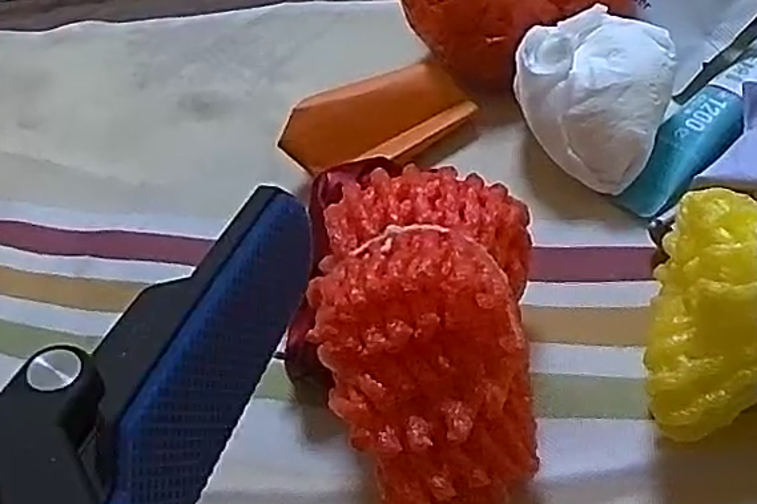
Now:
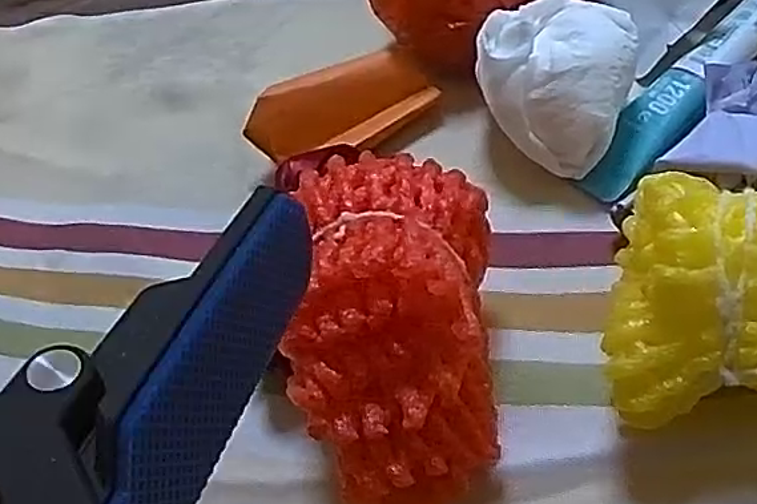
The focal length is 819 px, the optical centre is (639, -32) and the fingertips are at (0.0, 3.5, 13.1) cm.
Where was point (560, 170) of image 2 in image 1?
[598, 186]
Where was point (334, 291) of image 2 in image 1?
[380, 304]
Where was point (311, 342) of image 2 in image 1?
[357, 354]
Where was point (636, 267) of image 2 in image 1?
[678, 282]
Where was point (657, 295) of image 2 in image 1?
[701, 310]
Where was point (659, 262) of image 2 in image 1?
[703, 277]
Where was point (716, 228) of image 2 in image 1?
out of view
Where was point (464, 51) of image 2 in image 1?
[502, 66]
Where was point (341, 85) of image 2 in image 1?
[378, 98]
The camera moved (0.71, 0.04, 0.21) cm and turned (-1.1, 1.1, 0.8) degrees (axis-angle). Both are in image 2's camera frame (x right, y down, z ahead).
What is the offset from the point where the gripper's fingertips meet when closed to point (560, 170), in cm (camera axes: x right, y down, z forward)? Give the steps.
In image 1: (598, 186)
Lens distortion: small
Corrected for the turn = (598, 186) rotated by (1.1, -1.1, -0.8) degrees = (585, 170)
Shift in x = 585 - 560 = 25 px
Pixels from centre = 585 - 639 = -54 px
Depth = (focal length * move right - pixels from centre * move ahead) / shift = (819 * 0.71 - (-54) * 0.21) / 25 = (581.49 - (-11.34)) / 25 = 592.83 / 25 = 23.7 cm
Right of the camera ≈ -2.3 cm
Down from the camera ≈ 6.0 cm
Offset = (right, down, depth) - fingertips = (-2.3, 6.0, 23.7) - (0.0, 3.5, 13.1) = (-2.3, 2.5, 10.6) cm
Would closing now pinch that exact spot? no
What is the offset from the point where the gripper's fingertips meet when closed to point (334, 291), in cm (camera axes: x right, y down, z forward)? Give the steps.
In image 1: (380, 304)
Lens distortion: too large to triangulate
Depth ≈ 13.9 cm
Right of the camera ≈ -5.8 cm
Down from the camera ≈ 6.1 cm
Offset = (right, down, depth) - fingertips = (-5.8, 6.1, 13.9) - (0.0, 3.5, 13.1) = (-5.8, 2.6, 0.8) cm
Would closing now pinch that exact spot? no
